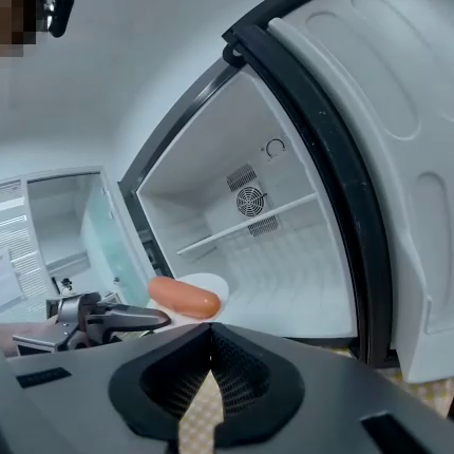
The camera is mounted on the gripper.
Q1. How much jaw opening does the sausage require, in centimetres?
A1. The sausage: about 3.9 cm.

